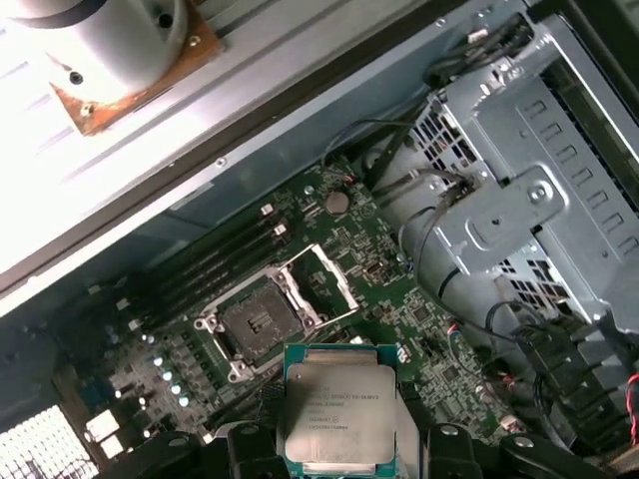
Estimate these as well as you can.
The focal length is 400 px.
1. Is it the cpu at 339,413 or the dark square metal-framed socket at 249,319 that's farther from the camera?
The dark square metal-framed socket
2. How far from the camera would you say pixel 548,358 is? No need to be exact.
0.27 m
3. What is the distance between the camera and pixel 467,353? No need to be exact.
0.35 m
4. What is the distance between the camera and pixel 455,330? No need to be exact.
0.33 m
5. In this picture, how far from the camera is pixel 600,241? No need to be exact.
0.27 m
